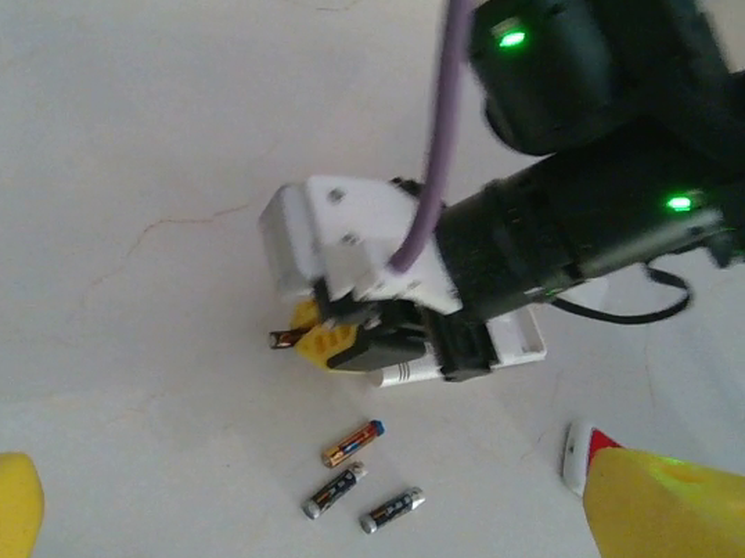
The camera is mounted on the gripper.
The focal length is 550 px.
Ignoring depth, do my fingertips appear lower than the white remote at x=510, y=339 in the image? Yes.
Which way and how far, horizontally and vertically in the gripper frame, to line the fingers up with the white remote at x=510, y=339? 14.7 centimeters right; 14.1 centimeters down.
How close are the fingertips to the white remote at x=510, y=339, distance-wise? 33.7 centimeters.
